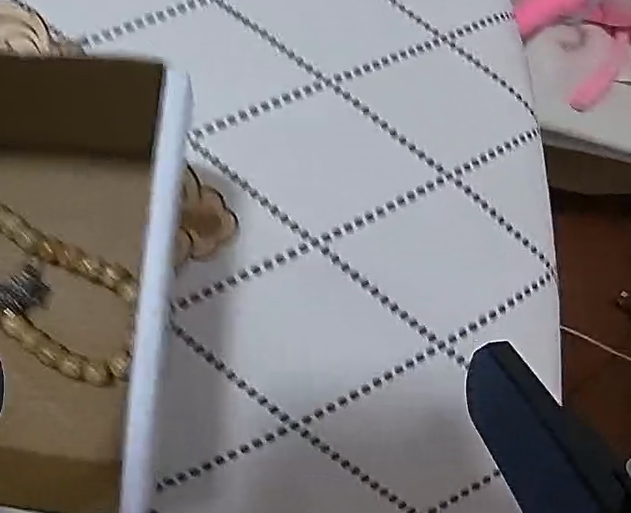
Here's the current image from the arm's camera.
farther from camera (the spot at x=520, y=153 vs the spot at x=456, y=508):
the spot at x=520, y=153
closer to camera (the spot at x=609, y=237 vs the spot at x=297, y=126):
the spot at x=297, y=126
distance between the spot at x=297, y=126 and the spot at x=609, y=237:
69.0 cm
